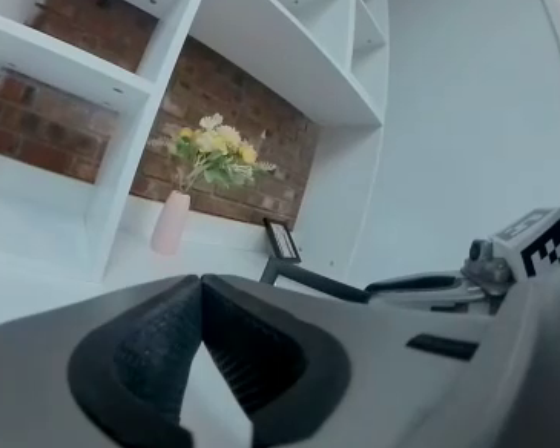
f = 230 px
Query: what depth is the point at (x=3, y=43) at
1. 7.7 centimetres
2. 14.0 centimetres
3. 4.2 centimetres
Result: 1
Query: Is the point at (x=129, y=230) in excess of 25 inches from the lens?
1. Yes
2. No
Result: 2
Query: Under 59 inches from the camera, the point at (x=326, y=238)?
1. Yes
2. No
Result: 1
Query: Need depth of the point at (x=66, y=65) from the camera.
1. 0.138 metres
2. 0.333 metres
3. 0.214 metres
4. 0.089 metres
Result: 1
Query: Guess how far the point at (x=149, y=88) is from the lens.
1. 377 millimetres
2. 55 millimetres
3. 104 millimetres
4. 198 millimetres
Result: 4
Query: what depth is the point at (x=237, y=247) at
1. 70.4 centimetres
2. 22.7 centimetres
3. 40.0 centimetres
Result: 1
